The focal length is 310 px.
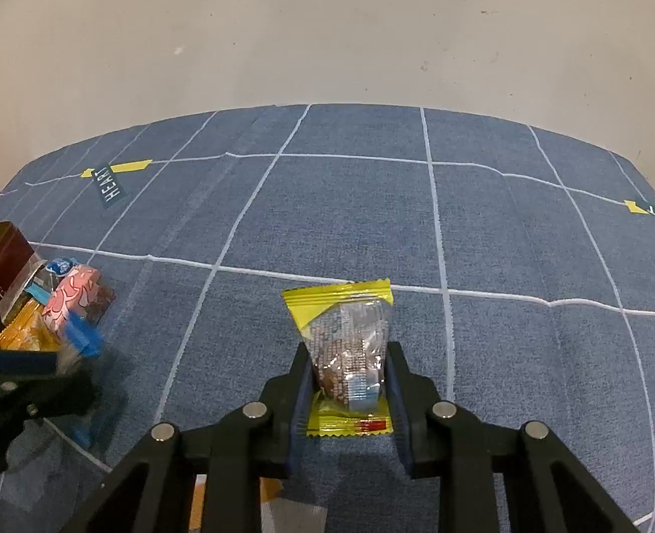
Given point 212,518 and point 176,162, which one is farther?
point 176,162

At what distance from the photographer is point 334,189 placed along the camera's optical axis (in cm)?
20.7

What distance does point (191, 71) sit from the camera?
1.014 ft

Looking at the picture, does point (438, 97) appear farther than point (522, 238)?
Yes

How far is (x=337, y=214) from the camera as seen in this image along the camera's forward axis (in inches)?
7.46

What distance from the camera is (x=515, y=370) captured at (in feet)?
0.369

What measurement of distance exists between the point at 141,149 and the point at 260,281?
11.33 inches

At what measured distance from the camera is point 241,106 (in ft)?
1.114

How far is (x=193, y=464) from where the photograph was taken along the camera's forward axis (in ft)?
0.204

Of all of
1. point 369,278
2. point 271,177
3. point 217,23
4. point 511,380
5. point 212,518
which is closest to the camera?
point 212,518

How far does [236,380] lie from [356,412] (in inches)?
2.24

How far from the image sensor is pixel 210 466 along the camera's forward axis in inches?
2.15

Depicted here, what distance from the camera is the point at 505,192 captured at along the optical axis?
7.67 inches

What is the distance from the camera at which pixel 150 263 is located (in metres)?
0.177

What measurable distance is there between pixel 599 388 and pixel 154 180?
0.358 meters

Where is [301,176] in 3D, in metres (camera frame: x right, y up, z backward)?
(-0.020, 0.066, -0.222)

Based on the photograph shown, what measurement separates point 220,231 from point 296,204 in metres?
0.052

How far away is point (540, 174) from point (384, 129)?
0.148 m

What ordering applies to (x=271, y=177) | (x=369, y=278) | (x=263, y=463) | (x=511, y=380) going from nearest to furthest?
(x=263, y=463), (x=511, y=380), (x=369, y=278), (x=271, y=177)

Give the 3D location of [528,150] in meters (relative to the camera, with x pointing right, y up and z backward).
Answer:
(0.191, 0.113, -0.236)

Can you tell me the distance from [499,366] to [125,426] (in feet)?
0.573

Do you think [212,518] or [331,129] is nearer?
[212,518]

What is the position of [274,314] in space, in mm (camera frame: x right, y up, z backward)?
(-26, -23, -146)
